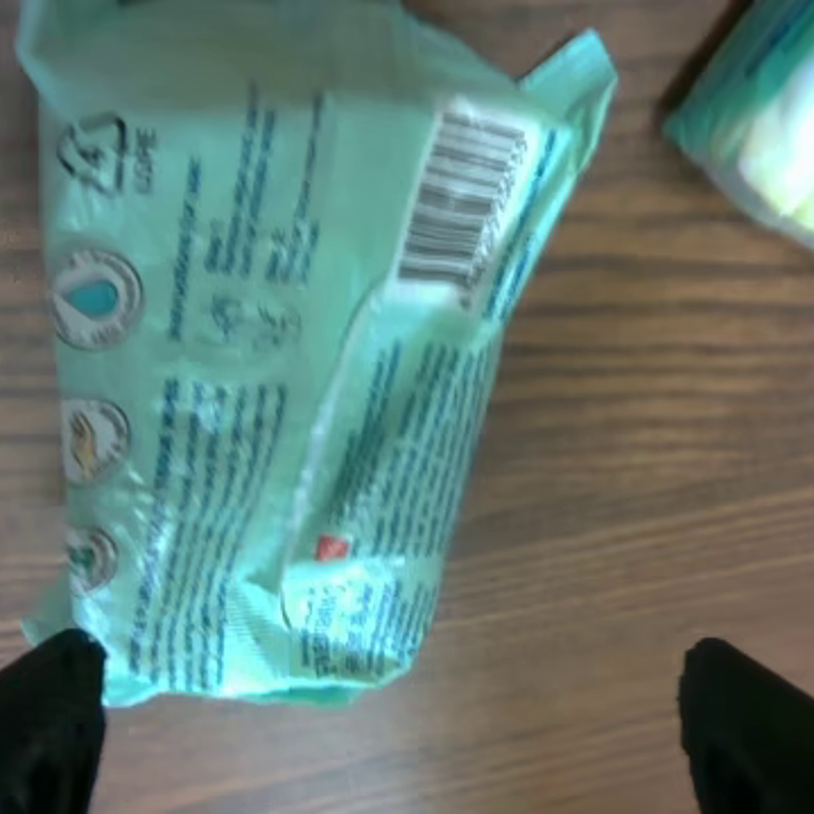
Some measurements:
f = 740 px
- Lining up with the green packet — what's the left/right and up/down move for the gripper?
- 0.5 in left and 2.3 in up, roughly.
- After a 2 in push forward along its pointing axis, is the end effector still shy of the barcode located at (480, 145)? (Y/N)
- N
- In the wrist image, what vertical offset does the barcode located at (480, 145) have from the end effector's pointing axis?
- You need 2.4 in up.
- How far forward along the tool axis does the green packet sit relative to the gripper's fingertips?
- Close to 0.8 in.
